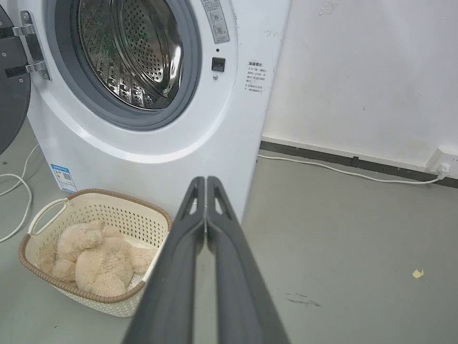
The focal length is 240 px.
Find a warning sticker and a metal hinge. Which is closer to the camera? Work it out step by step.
Warning sticker: at (257, 72), depth: about 37.6 cm
Metal hinge: at (24, 31), depth: about 47.1 cm
Compare the depths: 37.6 < 47.1
Closer to the camera: warning sticker
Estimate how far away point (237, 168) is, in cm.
49.9
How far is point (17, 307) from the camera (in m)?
0.526
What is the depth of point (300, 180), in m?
0.925
